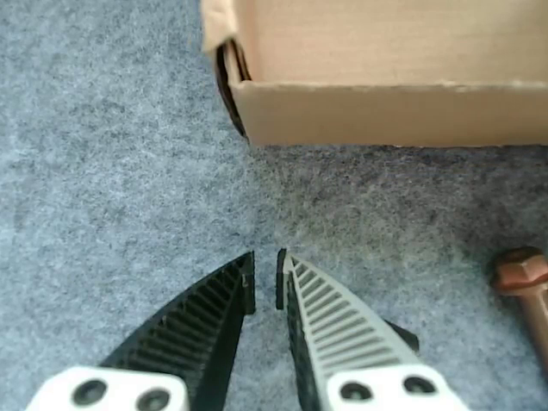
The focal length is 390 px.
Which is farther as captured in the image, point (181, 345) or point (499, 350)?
point (499, 350)

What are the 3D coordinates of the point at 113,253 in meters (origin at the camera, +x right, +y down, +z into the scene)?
(-0.051, 0.015, 0.125)

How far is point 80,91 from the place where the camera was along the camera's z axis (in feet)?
0.415

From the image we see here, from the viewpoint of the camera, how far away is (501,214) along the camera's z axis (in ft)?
0.421

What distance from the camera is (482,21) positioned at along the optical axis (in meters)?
0.127

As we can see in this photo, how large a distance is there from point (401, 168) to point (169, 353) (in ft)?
0.290

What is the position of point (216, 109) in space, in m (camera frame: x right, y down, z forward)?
(-0.019, -0.031, 0.127)

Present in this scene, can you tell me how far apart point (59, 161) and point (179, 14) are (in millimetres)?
62

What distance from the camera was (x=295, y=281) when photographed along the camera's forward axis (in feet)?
0.373

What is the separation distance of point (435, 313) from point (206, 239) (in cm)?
7.7

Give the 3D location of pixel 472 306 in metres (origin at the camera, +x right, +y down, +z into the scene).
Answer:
(0.064, 0.032, 0.128)

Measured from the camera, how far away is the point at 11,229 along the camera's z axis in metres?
0.125

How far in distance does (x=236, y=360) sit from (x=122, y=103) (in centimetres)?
9.0

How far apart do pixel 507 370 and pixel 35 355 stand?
14.9 centimetres

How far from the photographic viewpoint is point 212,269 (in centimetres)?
12.4

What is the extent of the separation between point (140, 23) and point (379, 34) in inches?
3.05

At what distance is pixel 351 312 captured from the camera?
10.1 centimetres

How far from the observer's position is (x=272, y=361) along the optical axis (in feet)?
0.407

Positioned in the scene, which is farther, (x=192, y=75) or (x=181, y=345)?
(x=192, y=75)

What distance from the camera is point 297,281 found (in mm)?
114

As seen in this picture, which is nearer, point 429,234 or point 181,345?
point 181,345
